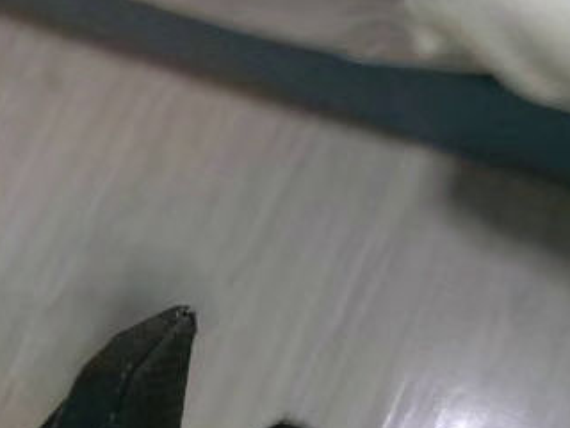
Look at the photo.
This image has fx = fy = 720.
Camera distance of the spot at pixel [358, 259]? That's 68.7 cm.
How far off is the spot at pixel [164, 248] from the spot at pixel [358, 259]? Roughly 19.6 cm.
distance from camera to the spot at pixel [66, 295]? Close to 74.1 cm.
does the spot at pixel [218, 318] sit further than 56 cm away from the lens yes
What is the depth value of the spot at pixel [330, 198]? Estimated at 71.2 cm.
